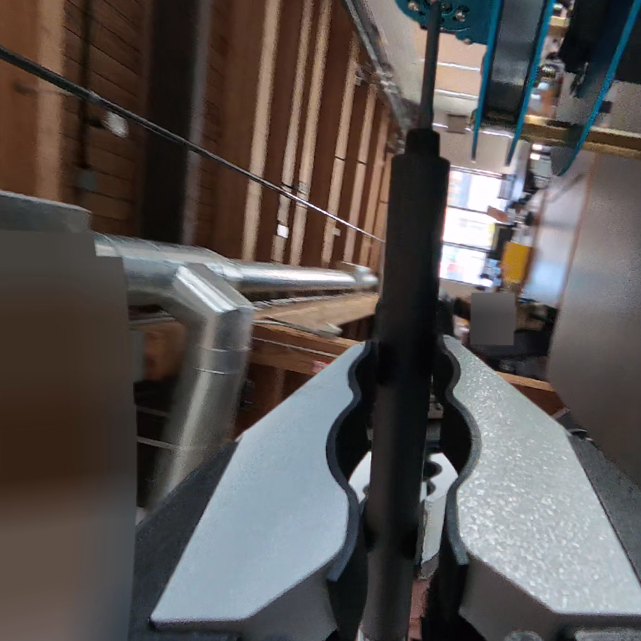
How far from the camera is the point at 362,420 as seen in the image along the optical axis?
105 mm

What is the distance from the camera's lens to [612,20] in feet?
0.375

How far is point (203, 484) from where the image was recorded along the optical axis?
0.282 ft

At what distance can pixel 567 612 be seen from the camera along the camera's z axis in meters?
0.054

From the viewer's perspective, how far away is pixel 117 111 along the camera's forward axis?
99.76 inches

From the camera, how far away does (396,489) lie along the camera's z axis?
5.11 inches

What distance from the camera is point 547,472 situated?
3.03 inches

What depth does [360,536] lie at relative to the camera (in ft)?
0.246

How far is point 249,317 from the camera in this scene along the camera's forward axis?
3.074 meters
